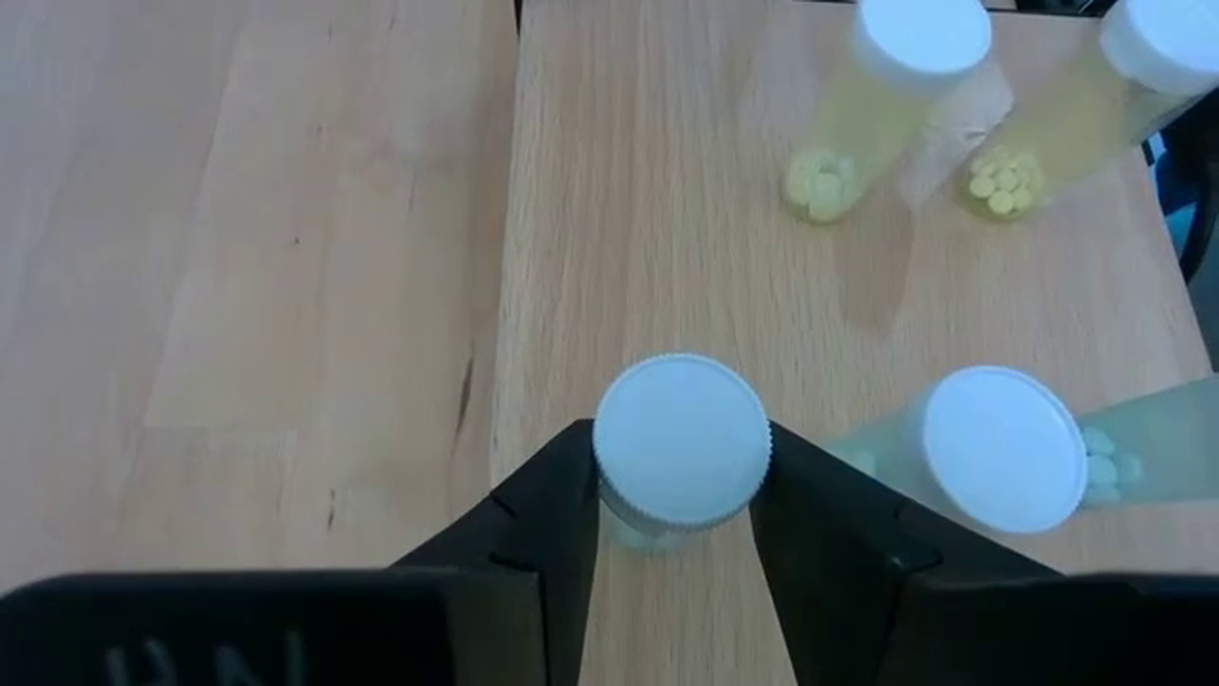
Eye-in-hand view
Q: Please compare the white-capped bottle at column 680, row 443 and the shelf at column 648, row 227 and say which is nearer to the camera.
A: The white-capped bottle.
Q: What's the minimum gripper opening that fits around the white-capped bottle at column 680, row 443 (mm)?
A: 26mm.
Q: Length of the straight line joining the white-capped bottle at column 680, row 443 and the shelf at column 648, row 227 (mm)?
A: 94mm.
